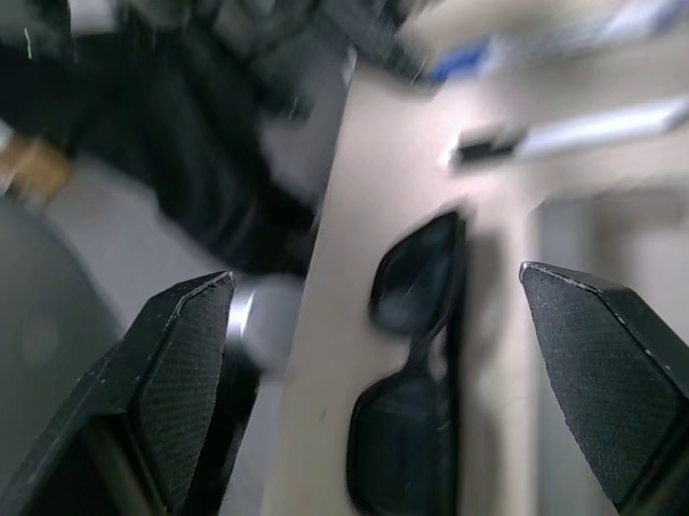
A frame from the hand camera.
Q1. What's the depth to pixel [665, 363]? Tell me briefly.
A1. It's roughly 0.060 m from the lens.

Q2. What's the depth to pixel [143, 99]? Tell me briefly.
A2. It's roughly 0.820 m from the lens.

Q3. What's the depth to pixel [196, 364]? Tell me briefly.
A3. It's roughly 0.076 m from the lens.

Q4. What's the depth to pixel [563, 158]? Tell me briefly.
A4. It's roughly 0.215 m from the lens.

Q5. What's the depth to pixel [472, 335]? Tell me briefly.
A5. It's roughly 0.196 m from the lens.

Q6. What's the depth to pixel [505, 148]? Tell me briefly.
A6. It's roughly 0.236 m from the lens.

